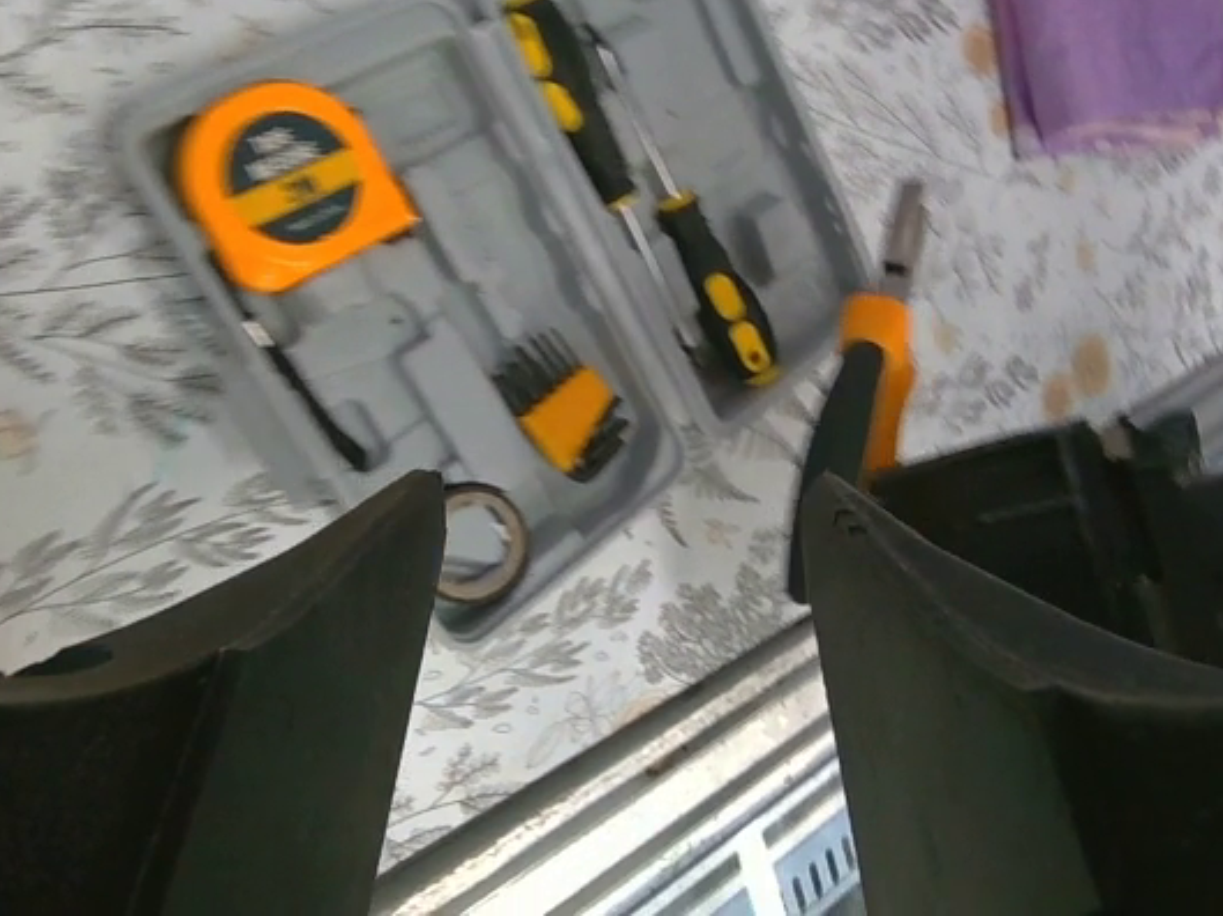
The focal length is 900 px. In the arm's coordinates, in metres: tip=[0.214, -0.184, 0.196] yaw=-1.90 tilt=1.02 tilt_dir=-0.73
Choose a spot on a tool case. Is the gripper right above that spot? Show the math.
Tool case: at (401, 331)
Going straight down, the gripper lands at: (340, 442)
Offset right in the image: about 0.019 m
Offset up in the image: about 0.036 m
Image right, in the arm's axes = (cos(yaw), sin(yaw)) = (cos(-1.90), sin(-1.90)) = (-0.323, -0.946)
Image up, in the arm's axes = (-sin(yaw), cos(yaw)) = (0.946, -0.323)
Move = offset right * image right + offset up * image up = 0.019 * (-0.323, -0.946) + 0.036 * (0.946, -0.323) = (0.028, -0.030) m
New position = tip + move = (0.214, -0.184) + (0.028, -0.030) = (0.242, -0.214) m
Distance to move = sqrt(0.028^2 + (-0.030)^2) = 0.041 m
Lined up (within 0.02 m)? 0.041 >= 0.02, so no
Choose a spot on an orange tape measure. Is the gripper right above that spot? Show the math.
Orange tape measure: at (290, 186)
Going straight down, the gripper lands at: (340, 442)
Offset right in the image: about -0.020 m
Offset up in the image: about 0.079 m
Image right, in the arm's axes = (cos(yaw), sin(yaw)) = (cos(-1.90), sin(-1.90)) = (-0.323, -0.946)
Image up, in the arm's axes = (-sin(yaw), cos(yaw)) = (0.946, -0.323)
Move = offset right * image right + offset up * image up = -0.020 * (-0.323, -0.946) + 0.079 * (0.946, -0.323) = (0.081, -0.007) m
New position = tip + move = (0.214, -0.184) + (0.081, -0.007) = (0.295, -0.191) m
Distance to move = sqrt(0.081^2 + (-0.007)^2) = 0.081 m
Lined up (within 0.02 m)? 0.081 >= 0.02, so no
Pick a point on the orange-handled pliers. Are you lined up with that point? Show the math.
Orange-handled pliers: at (854, 440)
Going straight down, the gripper lands at: (340, 442)
Offset right in the image: about 0.129 m
Offset up in the image: about 0.002 m
Image right, in the arm's axes = (cos(yaw), sin(yaw)) = (cos(-1.90), sin(-1.90)) = (-0.323, -0.946)
Image up, in the arm's axes = (-sin(yaw), cos(yaw)) = (0.946, -0.323)
Move = offset right * image right + offset up * image up = 0.129 * (-0.323, -0.946) + 0.002 * (0.946, -0.323) = (-0.040, -0.123) m
New position = tip + move = (0.214, -0.184) + (-0.040, -0.123) = (0.174, -0.307) m
Distance to move = sqrt((-0.040)^2 + (-0.123)^2) = 0.129 m
Lined up (within 0.02 m)? 0.129 >= 0.02, so no
